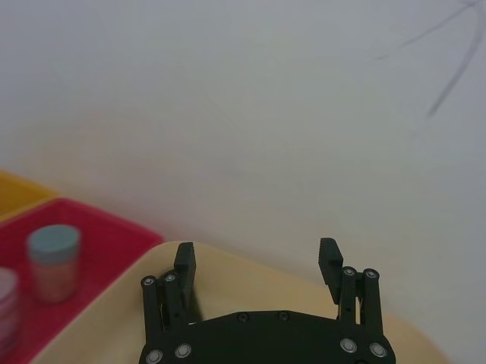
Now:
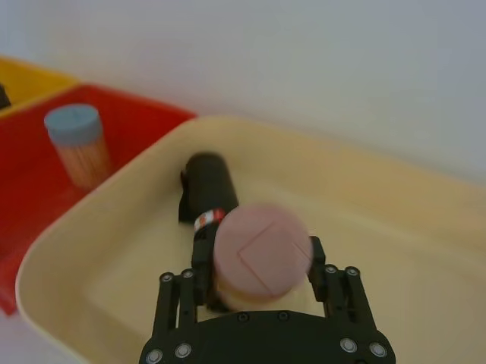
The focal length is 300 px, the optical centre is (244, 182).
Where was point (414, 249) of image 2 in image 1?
hidden
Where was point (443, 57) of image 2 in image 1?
[326, 208]
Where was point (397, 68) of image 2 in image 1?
[298, 210]
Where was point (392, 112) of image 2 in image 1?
[297, 239]
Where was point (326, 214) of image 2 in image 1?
hidden
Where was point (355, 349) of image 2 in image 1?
on the gripper
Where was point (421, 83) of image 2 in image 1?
[314, 222]
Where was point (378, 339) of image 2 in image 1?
on the gripper
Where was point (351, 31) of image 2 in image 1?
[267, 182]
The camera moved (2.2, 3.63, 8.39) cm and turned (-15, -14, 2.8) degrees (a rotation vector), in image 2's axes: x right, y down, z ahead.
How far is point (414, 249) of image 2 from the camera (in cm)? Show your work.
Same point in image 1: hidden, so can't triangulate
Depth by eye: about 29.4 cm
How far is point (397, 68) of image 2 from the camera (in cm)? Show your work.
Same point in image 1: (298, 210)
Lens distortion: small
Without the rotation = (298, 210) rotated by (15, 14, -2.8) degrees = (380, 125)
Disparity in y = 125 - 68 = 57 px
Pixels from centre = 125 - 182 = -57 px
Depth = (focal length * move down - pixels from centre * move ahead) / disparity = (300 * 3.63 - (-57) * 8.39) / 57 = (1089 - (-478.23)) / 57 = 1567.23 / 57 = 27.5 cm
